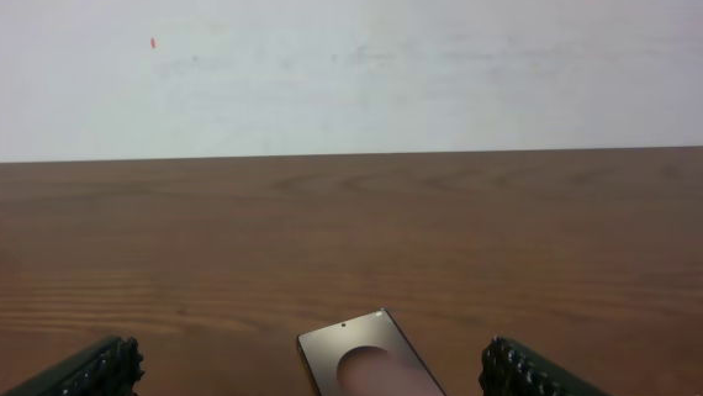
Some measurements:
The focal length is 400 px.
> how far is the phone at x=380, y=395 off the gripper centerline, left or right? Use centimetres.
right: 4.5 centimetres
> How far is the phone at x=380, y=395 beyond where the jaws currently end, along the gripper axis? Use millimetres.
approx. 110 millimetres
